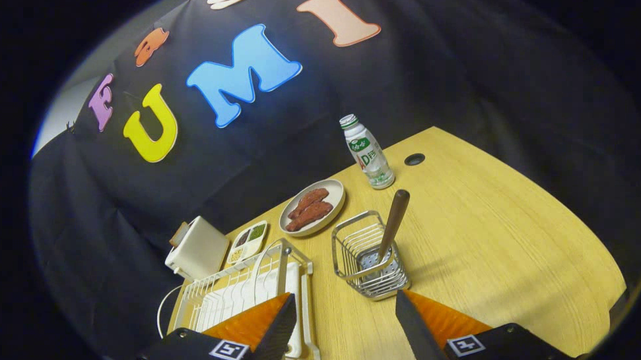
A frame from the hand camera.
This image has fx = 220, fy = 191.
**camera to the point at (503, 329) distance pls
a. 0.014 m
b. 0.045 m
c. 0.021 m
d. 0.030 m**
b. 0.045 m

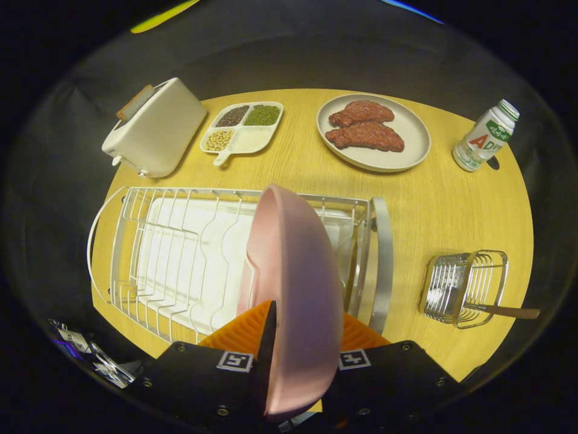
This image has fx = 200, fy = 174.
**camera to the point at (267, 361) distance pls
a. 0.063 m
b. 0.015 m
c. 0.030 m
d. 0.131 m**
a. 0.063 m

